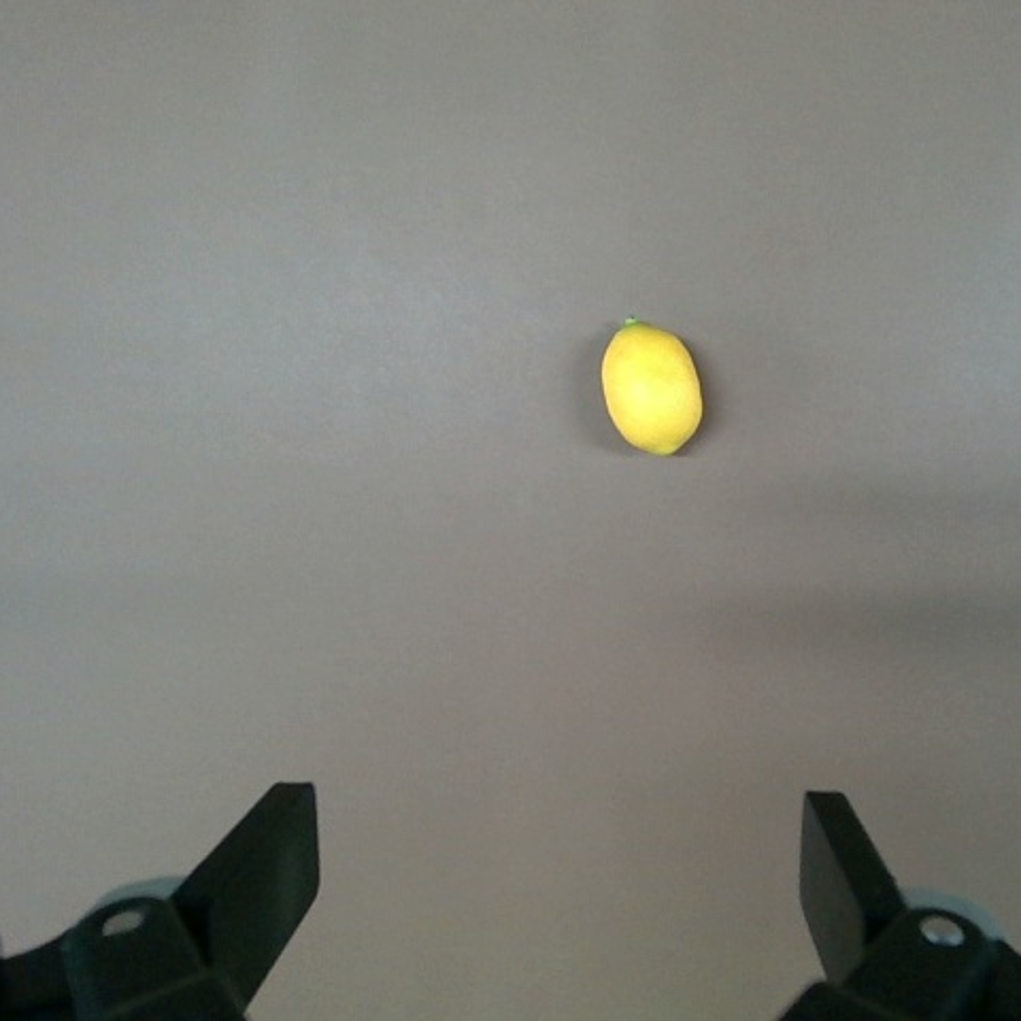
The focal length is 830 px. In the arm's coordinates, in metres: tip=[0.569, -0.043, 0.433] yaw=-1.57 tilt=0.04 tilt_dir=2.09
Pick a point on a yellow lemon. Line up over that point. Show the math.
Yellow lemon: pixel (651, 383)
Spot straight below the gripper: (619, 541)
Gap right in the picture ≈ 0.023 m
Gap up in the picture ≈ 0.109 m
Picture right, in the arm's axes = (cos(yaw), sin(yaw)) = (cos(-1.57), sin(-1.57)) = (0.001, -1.000)
Picture up, in the arm's axes = (-sin(yaw), cos(yaw)) = (1.000, 0.001)
Move = gap right × picture right + gap up × picture up = 0.023 × (0.001, -1.000) + 0.109 × (1.000, 0.001) = (0.109, -0.023) m
Goal = tip + move = (0.569, -0.043) + (0.109, -0.023) = (0.678, -0.066) m
Length of the move = √(0.109² + (-0.023)²) = 0.111 m
Lined up already (within 0.02 m)? 0.111 ≥ 0.02, so no
